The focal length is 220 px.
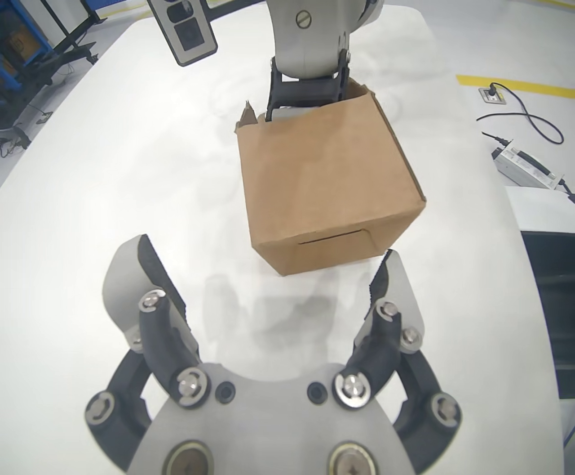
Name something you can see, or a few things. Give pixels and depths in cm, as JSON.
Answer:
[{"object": "carton", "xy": [328, 180], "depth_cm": 11.3}, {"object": "table", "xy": [112, 189], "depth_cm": 23.1}]

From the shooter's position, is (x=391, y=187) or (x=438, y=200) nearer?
(x=391, y=187)

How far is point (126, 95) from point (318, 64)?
33.1cm

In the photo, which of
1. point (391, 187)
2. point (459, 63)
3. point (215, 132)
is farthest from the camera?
point (459, 63)

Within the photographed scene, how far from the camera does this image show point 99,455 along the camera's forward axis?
13.1 cm

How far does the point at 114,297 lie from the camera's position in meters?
0.077

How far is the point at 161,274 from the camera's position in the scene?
0.091 metres

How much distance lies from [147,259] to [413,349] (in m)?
0.110

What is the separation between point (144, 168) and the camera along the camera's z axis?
0.240 meters

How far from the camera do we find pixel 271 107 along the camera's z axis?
5.52 inches

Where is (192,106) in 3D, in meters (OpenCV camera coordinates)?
(-0.109, -0.180, 0.279)

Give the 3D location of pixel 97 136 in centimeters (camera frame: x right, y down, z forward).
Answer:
(-23.8, -14.1, 27.3)

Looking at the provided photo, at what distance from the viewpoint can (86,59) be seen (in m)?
1.673

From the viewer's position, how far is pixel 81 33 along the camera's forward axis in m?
2.102

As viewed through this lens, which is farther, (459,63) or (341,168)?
(459,63)

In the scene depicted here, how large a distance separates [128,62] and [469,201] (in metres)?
0.543

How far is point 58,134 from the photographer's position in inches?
11.26

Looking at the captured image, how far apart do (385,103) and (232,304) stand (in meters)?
0.288
